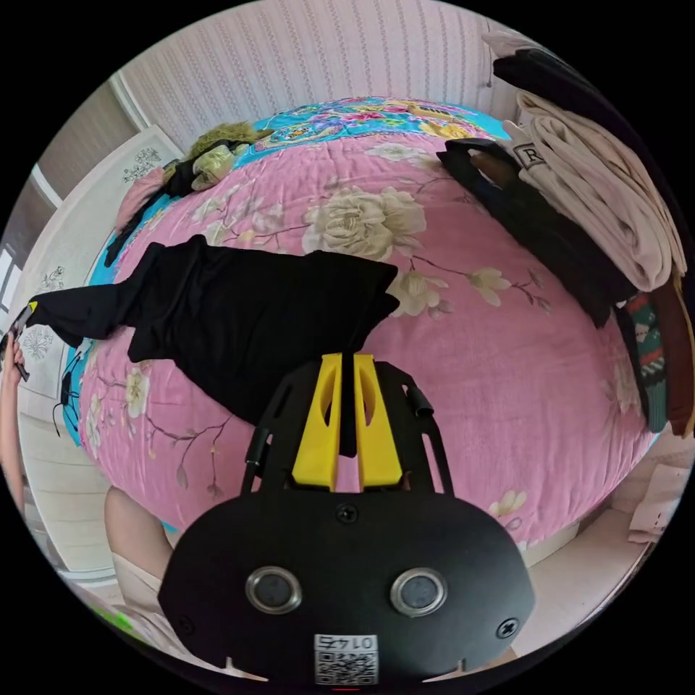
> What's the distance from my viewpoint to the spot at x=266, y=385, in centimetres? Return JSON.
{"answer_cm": 17.4}
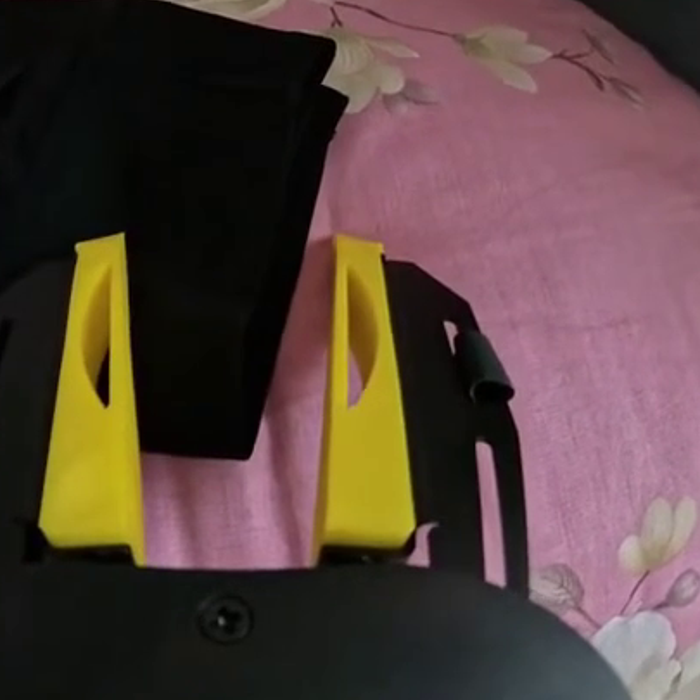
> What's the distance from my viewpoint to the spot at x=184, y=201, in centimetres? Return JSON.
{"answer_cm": 14.4}
